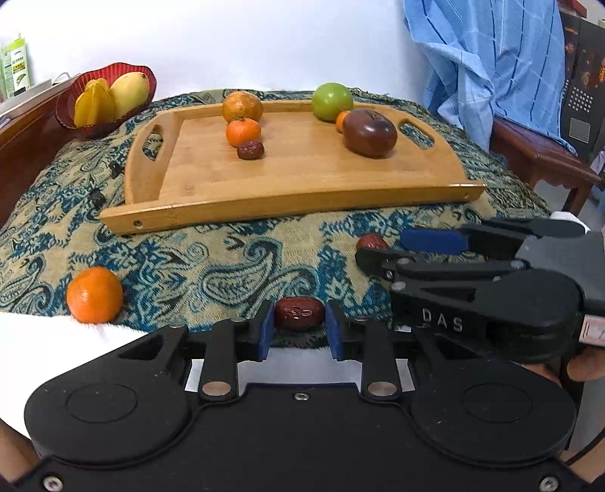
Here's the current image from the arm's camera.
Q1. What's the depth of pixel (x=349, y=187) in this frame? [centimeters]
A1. about 22.8 centimeters

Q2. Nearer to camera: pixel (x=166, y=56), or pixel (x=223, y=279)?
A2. pixel (x=223, y=279)

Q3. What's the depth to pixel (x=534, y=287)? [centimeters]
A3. about 8.6 centimeters

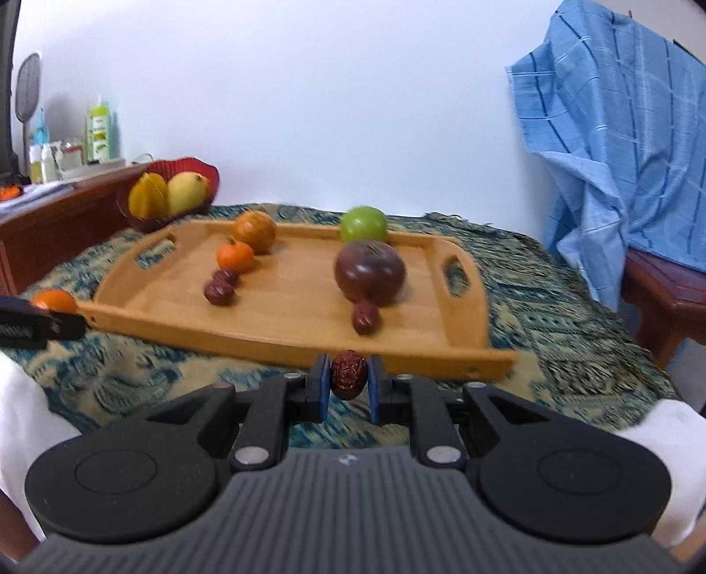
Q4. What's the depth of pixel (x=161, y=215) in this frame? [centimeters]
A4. about 51.6 centimeters

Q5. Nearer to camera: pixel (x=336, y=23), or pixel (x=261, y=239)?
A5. pixel (x=261, y=239)

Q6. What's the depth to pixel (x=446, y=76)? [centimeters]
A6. about 61.0 centimeters

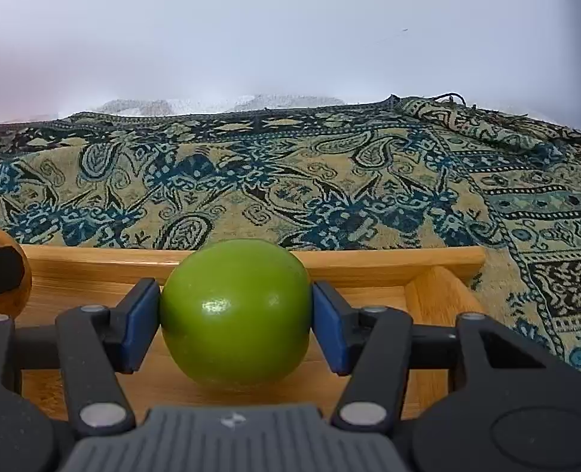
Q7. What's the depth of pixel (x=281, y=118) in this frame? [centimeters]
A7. about 43.8 centimeters

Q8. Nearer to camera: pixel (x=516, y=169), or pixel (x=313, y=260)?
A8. pixel (x=313, y=260)

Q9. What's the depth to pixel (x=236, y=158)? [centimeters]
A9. about 35.9 centimeters

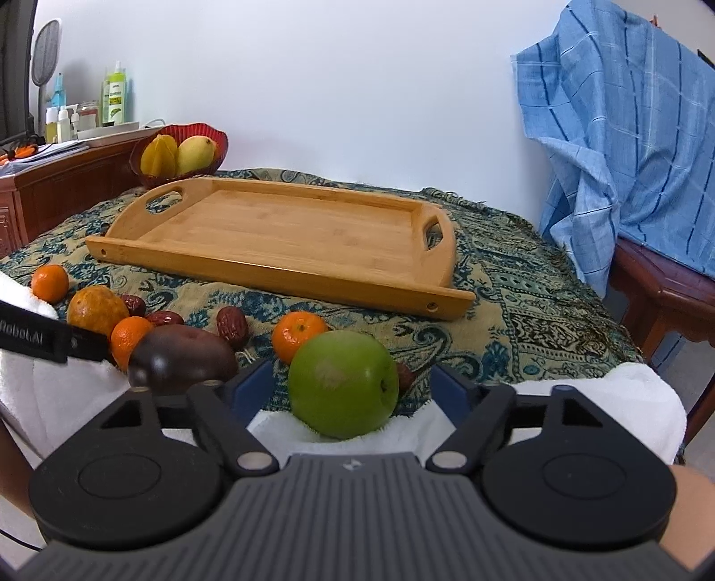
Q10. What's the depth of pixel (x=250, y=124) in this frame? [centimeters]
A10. about 74.6 centimeters

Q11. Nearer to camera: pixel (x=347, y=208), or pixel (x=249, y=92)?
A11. pixel (x=347, y=208)

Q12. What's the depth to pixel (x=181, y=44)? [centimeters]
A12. about 64.6 centimeters

